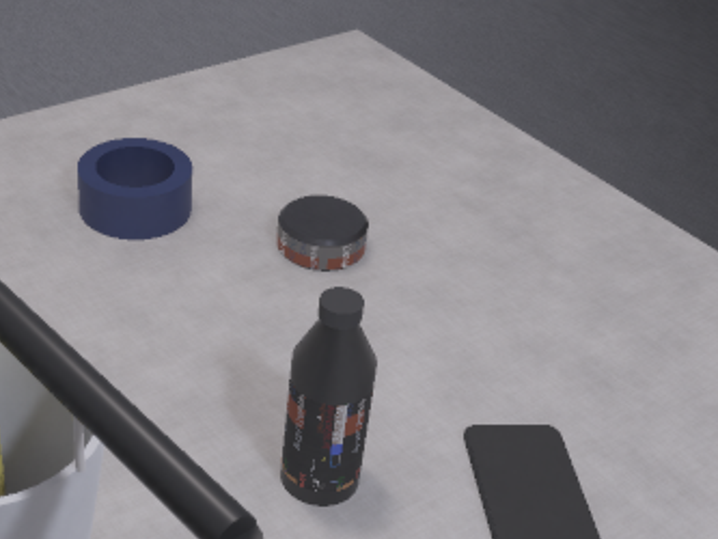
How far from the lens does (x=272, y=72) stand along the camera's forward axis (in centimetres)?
143.5

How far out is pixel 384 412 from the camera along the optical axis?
0.961 metres

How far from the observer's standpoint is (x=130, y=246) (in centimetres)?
111.1

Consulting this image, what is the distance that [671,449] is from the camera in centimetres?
96.5

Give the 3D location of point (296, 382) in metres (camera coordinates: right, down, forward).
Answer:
(-0.043, 0.078, 0.818)

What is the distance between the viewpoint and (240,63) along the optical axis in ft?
4.742

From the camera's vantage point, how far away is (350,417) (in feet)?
2.700

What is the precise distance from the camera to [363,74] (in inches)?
57.17

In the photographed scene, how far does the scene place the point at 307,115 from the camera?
1.355 m

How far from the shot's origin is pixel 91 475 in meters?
0.353

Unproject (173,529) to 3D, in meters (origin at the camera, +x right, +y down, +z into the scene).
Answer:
(-0.132, 0.185, 0.834)

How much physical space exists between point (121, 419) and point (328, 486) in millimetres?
569

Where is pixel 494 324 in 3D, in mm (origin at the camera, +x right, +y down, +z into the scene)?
(120, 49, 1074)
